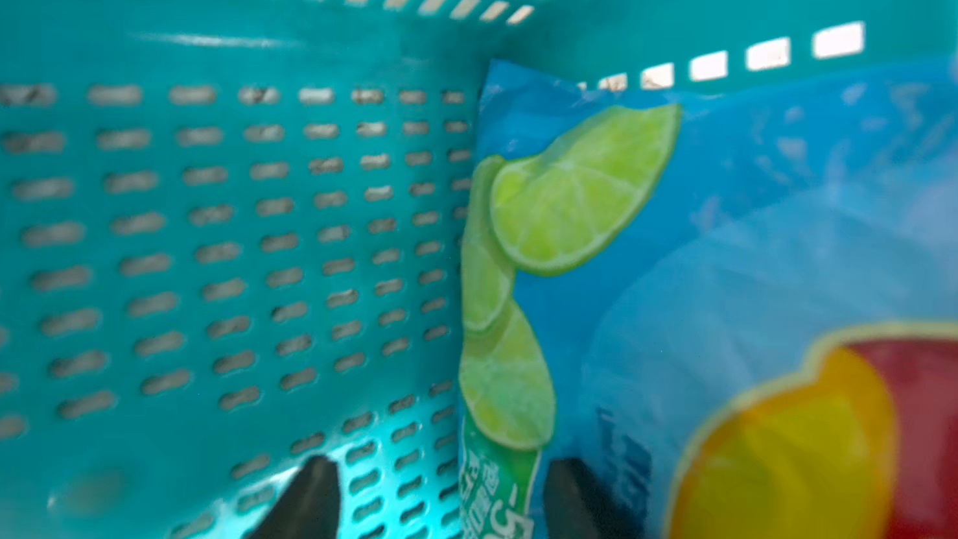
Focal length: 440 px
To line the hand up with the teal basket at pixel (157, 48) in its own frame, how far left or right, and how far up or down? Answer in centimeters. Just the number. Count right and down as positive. -6.4, -7.8
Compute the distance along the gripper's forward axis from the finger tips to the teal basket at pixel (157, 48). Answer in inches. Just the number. 1.7
